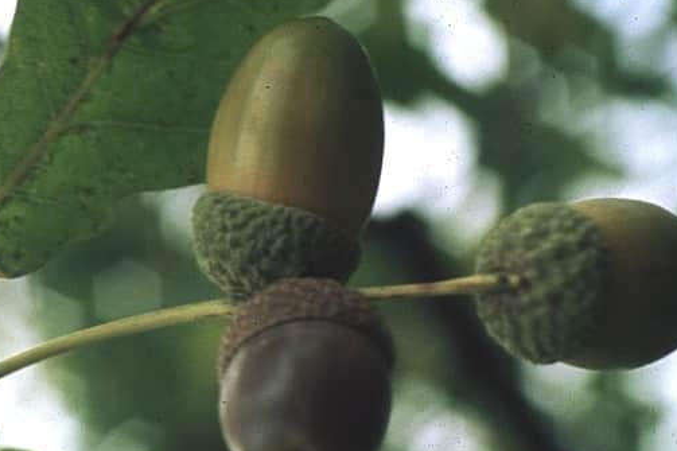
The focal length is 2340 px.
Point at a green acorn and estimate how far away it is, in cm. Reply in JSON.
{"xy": [292, 162], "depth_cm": 24.8}
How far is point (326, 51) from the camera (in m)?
0.25
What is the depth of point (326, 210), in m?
0.25
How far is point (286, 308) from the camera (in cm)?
23.3
